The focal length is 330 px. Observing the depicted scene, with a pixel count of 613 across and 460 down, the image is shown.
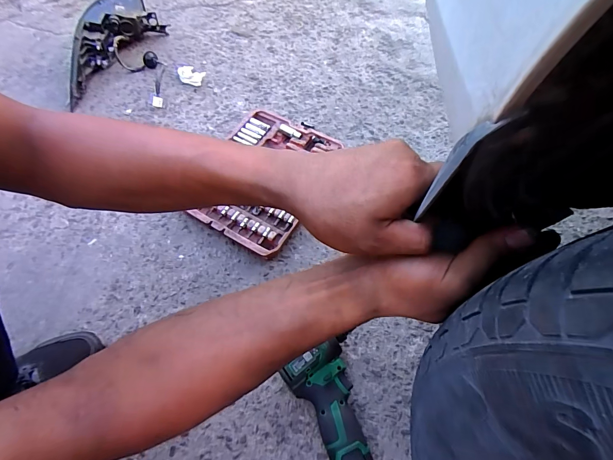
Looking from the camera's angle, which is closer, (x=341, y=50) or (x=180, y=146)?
(x=180, y=146)

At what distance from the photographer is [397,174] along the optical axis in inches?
8.84

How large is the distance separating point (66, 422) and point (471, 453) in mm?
277

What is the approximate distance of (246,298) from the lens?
0.963 feet

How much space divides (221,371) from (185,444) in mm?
312

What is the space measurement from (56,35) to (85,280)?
0.90 metres

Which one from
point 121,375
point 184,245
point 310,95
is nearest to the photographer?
point 121,375

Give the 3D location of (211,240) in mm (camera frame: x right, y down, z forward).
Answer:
(-185, 21, 643)

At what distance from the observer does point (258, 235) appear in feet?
2.03

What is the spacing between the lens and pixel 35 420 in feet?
0.75

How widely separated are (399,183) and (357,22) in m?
0.98

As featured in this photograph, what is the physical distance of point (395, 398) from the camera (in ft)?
1.64

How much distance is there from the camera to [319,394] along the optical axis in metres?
0.46

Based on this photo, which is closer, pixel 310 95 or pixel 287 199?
pixel 287 199

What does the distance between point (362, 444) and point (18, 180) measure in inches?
19.23

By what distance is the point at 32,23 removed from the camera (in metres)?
1.07

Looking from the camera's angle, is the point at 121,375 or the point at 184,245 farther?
the point at 184,245

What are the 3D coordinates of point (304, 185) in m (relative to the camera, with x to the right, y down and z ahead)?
(-0.001, -0.033, 0.245)

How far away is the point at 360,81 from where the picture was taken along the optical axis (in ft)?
2.85

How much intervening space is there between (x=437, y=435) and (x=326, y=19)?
110.8 centimetres

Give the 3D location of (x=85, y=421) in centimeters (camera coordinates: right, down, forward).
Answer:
(-16.7, 14.5, 25.0)

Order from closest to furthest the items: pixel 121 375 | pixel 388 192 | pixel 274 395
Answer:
1. pixel 388 192
2. pixel 121 375
3. pixel 274 395

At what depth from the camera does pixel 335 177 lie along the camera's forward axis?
0.780ft
